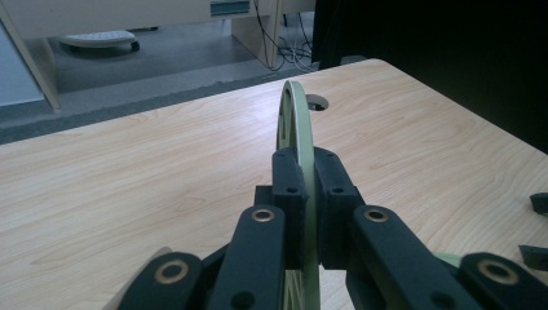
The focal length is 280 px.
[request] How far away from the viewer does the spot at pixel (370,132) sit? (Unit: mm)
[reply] 421 millimetres
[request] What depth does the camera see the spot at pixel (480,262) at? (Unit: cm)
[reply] 6 centimetres
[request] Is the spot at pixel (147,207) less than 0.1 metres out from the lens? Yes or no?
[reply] no
